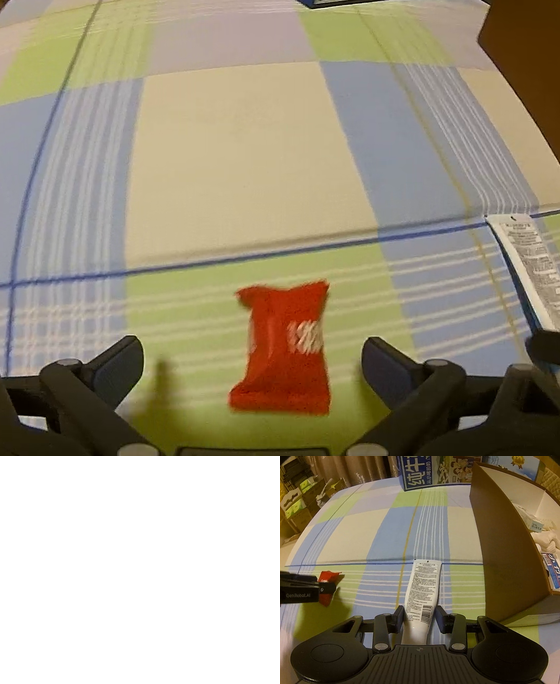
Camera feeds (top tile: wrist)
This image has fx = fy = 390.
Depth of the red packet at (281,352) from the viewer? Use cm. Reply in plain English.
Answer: The distance from the camera to the red packet at (281,352) is 16.7 cm.
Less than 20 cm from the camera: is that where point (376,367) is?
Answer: yes
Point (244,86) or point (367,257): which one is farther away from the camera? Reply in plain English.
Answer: Between point (367,257) and point (244,86), the one that lies farther from the camera is point (244,86).
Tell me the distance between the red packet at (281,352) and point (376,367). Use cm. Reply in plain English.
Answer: The distance from the red packet at (281,352) to point (376,367) is 5.0 cm.
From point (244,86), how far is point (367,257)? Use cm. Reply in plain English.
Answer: A string stretched from point (244,86) to point (367,257) would measure 16.2 cm.
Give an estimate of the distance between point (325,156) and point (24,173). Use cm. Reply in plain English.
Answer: The real-world distance between point (325,156) and point (24,173) is approximately 21.0 cm.
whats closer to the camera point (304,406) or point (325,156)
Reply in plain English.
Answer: Between point (304,406) and point (325,156), the lens is nearest to point (304,406).
